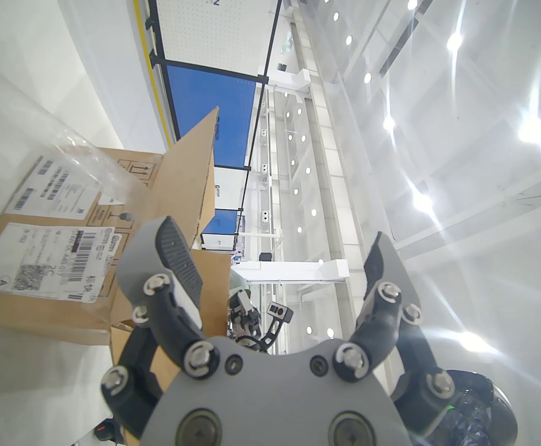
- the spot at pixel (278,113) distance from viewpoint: 8.63 m
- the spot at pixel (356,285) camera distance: 5.43 m
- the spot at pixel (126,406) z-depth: 0.06 m
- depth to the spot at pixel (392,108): 4.81 m
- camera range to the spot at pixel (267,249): 7.39 m
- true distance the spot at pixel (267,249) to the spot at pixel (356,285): 3.23 m
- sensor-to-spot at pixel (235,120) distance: 2.54 m
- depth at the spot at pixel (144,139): 1.97 m
